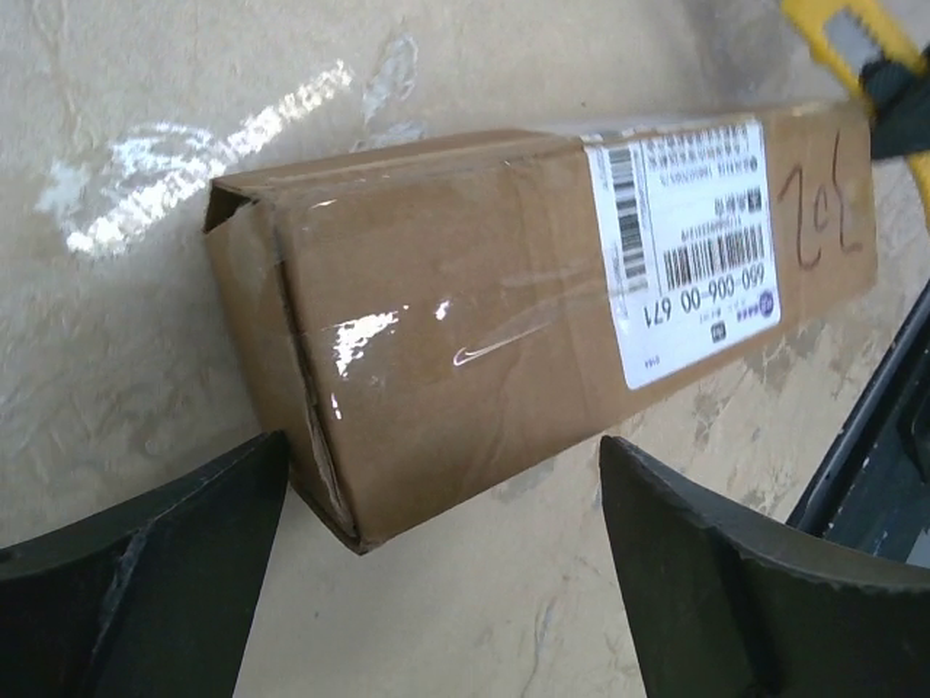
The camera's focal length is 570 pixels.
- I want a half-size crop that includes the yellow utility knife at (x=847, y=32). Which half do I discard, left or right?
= left
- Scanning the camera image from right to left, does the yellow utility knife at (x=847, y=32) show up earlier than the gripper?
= yes
